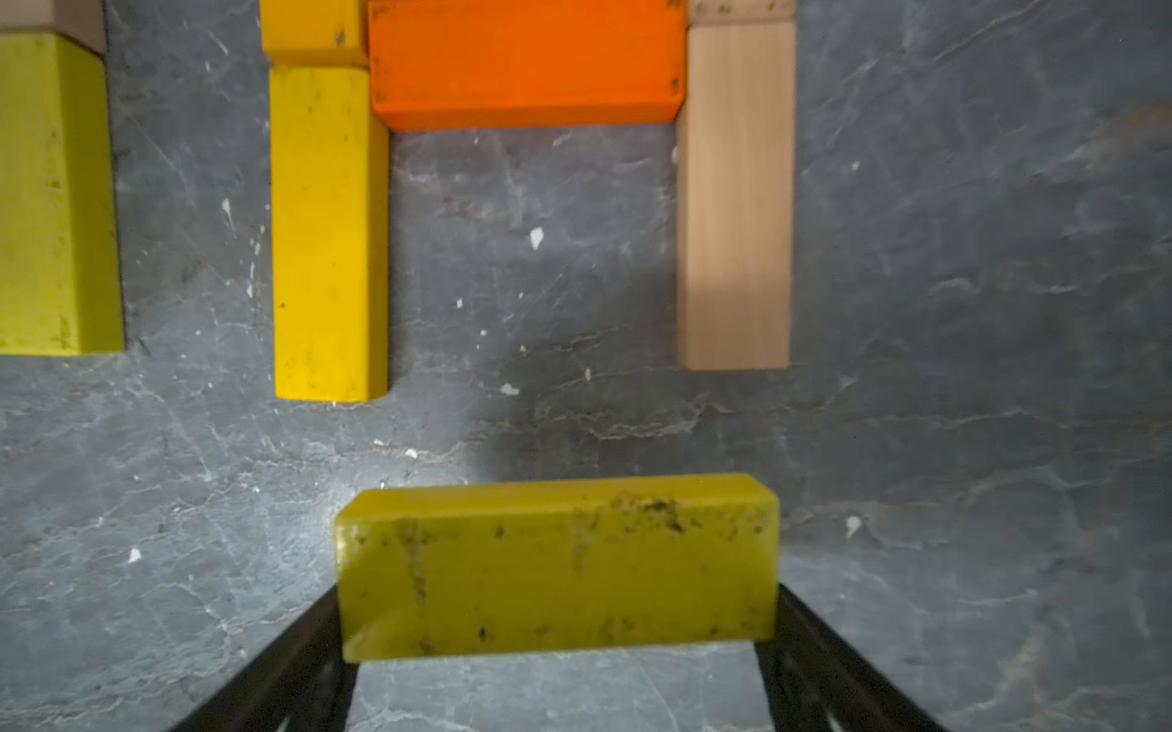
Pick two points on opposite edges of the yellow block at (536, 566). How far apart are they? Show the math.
True size ≈ 7.9 cm
Edge pixels: (338, 577), (777, 553)
Size in pixels = √((777 - 338)² + (577 - 553)²) = 440 px
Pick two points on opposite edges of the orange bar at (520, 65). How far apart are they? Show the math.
True size ≈ 9.0 cm
Edge pixels: (370, 65), (684, 65)
Size in pixels = 684 - 370 = 314 px
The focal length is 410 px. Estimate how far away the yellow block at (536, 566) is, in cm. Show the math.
Distance = focal length × true size / size in pixels = 410 × 7.9 / 440 = 7.4 cm
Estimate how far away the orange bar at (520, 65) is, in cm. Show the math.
Distance = focal length × true size / size in pixels = 410 × 9.0 / 314 = 11.8 cm
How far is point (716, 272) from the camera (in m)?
0.12
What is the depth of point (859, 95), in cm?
12.7
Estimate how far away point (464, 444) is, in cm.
14.1
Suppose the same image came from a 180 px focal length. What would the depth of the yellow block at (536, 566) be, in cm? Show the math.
Distance = focal length × true size / size in pixels = 180 × 7.9 / 440 = 3.2 cm
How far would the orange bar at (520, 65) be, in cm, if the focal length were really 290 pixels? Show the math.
Distance = focal length × true size / size in pixels = 290 × 9.0 / 314 = 8.3 cm
